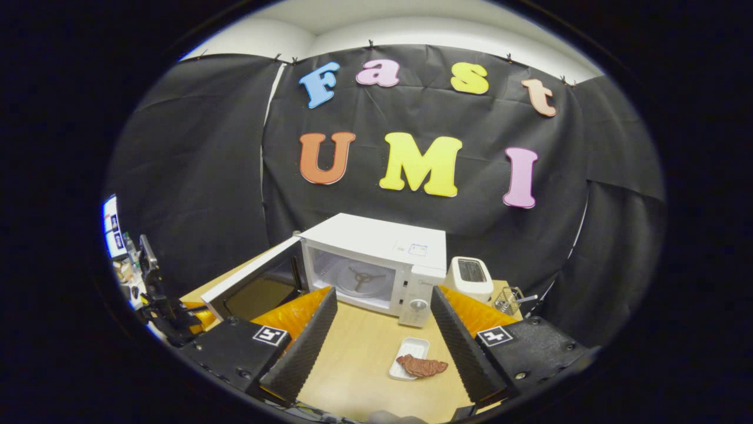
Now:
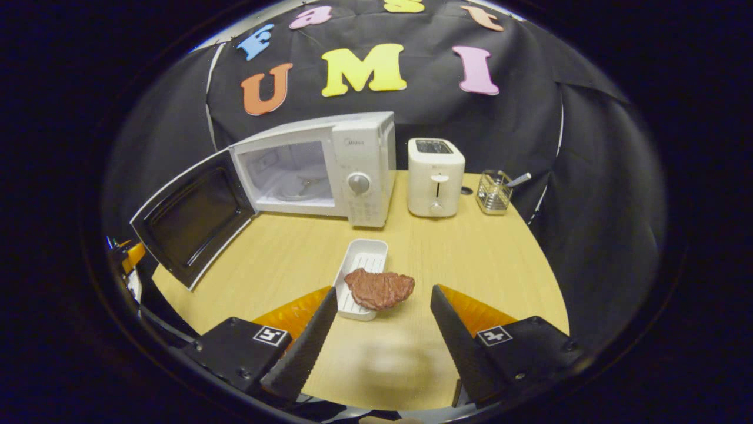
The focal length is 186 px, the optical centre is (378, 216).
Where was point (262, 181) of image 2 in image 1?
[320, 267]
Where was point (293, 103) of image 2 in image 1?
[350, 183]
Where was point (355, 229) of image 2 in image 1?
[401, 326]
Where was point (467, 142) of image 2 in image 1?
[495, 250]
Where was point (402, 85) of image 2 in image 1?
[453, 192]
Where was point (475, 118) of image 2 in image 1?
[507, 228]
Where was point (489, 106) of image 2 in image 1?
[522, 214]
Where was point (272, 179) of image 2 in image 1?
[328, 266]
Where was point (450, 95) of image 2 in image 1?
[493, 209]
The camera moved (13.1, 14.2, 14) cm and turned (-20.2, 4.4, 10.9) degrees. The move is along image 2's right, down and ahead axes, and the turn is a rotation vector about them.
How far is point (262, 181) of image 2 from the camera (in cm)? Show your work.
Match in image 1: (320, 267)
Lens distortion: too large to triangulate
Depth ≈ 47.9 cm
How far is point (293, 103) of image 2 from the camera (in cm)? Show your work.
Match in image 1: (350, 183)
Lens distortion: too large to triangulate
Depth ≈ 62.9 cm
